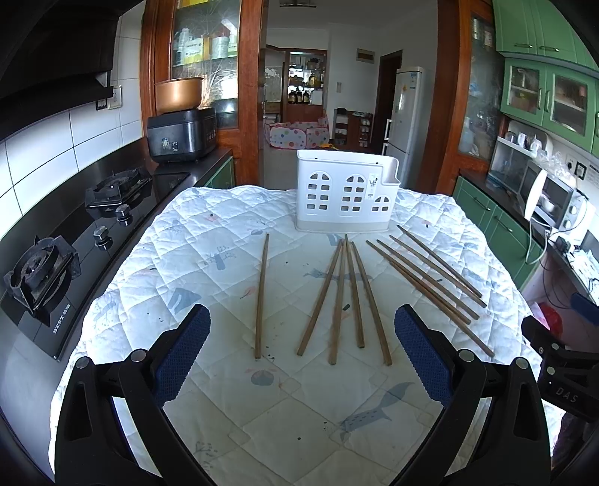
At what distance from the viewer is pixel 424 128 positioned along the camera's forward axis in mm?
1654

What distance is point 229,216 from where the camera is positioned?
0.469 meters

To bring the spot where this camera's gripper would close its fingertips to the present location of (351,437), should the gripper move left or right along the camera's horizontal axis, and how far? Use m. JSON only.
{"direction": "right", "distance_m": 0.048}

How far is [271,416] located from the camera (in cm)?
17.8

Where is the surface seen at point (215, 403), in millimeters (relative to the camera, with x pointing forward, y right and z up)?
(181, -89, -165)

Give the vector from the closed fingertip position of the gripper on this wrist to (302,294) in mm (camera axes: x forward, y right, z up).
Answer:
(185, 1, -38)

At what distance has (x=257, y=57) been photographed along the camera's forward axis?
81.2cm

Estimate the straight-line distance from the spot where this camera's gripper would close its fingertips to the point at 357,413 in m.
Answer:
0.159

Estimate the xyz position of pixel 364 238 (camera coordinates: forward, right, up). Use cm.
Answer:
(43.0, 11.8, 0.6)

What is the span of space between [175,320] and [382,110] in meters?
4.470

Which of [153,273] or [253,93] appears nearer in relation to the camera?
[153,273]

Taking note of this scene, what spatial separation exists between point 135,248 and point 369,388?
450 mm

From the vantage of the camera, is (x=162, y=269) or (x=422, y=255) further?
(x=422, y=255)

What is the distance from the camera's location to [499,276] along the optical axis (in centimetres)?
34.1

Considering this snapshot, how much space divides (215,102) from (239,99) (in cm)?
14.0

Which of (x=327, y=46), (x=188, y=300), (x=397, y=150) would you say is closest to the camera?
(x=188, y=300)

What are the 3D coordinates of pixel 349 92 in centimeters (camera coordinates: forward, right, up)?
(365.6, 90.7, 283.2)

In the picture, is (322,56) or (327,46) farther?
(322,56)

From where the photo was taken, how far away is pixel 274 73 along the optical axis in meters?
3.931

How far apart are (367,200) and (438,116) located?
125.6 centimetres

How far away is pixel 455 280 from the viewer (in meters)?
0.336

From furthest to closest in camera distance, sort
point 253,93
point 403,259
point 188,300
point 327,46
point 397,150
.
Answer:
point 327,46, point 397,150, point 253,93, point 403,259, point 188,300

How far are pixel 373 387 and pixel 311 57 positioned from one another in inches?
206.70

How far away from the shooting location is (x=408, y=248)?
408mm

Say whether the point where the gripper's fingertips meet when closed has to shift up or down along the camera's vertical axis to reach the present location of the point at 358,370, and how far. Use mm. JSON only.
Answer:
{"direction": "down", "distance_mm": 108}

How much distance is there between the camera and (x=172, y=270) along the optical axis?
32.8 cm

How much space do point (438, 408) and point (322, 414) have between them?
0.439 feet
